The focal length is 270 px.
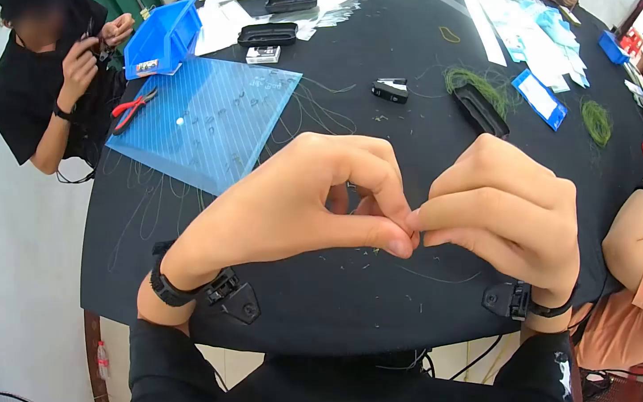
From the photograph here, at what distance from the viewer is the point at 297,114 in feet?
1.262

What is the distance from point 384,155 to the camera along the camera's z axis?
0.486 ft

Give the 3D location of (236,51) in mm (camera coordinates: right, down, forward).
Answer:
(-159, -273, 429)

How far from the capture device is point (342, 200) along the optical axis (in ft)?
0.573

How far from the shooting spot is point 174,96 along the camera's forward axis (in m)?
0.410

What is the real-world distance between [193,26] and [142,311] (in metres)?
0.521

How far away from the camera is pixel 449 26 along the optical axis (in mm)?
449

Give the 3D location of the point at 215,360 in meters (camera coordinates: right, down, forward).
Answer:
(-0.425, 0.632, 0.883)

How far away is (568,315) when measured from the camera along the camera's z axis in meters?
0.200

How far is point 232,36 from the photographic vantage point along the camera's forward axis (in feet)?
1.442

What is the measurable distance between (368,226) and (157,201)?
0.343 metres

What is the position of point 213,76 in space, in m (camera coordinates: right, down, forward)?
(-0.194, -0.219, 0.418)

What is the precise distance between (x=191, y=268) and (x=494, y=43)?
2.182 feet

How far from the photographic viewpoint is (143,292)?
22.8 centimetres

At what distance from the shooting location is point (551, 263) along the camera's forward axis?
3.42 inches
